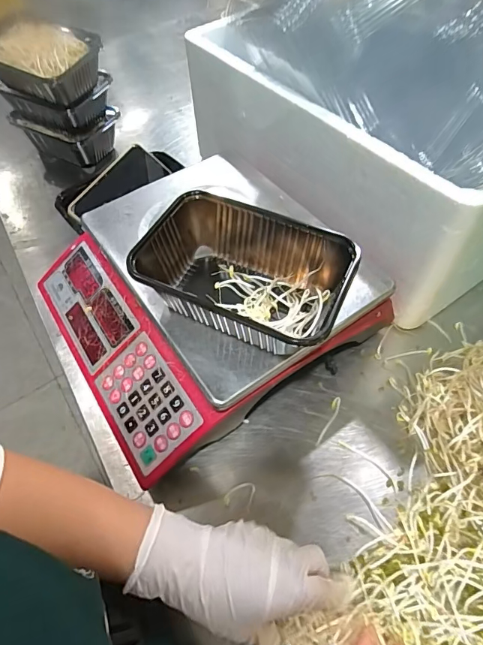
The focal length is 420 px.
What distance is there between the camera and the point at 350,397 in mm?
474

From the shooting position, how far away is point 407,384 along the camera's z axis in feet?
1.540

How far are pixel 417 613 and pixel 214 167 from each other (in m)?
0.500

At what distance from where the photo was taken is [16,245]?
630 mm

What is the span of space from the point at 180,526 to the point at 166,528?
0.012 metres

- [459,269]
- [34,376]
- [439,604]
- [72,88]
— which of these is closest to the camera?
[439,604]

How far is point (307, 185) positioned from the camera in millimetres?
520

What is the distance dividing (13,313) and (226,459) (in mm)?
1522

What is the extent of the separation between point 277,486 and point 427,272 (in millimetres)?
261

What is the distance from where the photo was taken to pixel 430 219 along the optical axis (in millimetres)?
385

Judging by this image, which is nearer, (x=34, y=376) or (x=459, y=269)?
(x=459, y=269)

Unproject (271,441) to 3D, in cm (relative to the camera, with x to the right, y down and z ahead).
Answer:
(3.2, 12.4, 44.5)

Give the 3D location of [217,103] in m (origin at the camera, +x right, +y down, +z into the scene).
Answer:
(-0.036, -0.331, 0.613)

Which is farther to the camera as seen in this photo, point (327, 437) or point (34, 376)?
point (34, 376)

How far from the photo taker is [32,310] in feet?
5.355

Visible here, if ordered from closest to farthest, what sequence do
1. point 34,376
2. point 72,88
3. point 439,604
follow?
point 439,604 < point 72,88 < point 34,376

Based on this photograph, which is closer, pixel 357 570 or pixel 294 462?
pixel 357 570

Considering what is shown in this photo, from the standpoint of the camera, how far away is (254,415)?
1.514 ft

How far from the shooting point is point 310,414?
1.507ft

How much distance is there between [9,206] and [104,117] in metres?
0.227

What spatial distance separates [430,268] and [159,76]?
0.790 metres

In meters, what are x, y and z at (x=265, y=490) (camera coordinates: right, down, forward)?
(0.023, 0.163, 0.417)

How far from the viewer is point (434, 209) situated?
1.230 ft
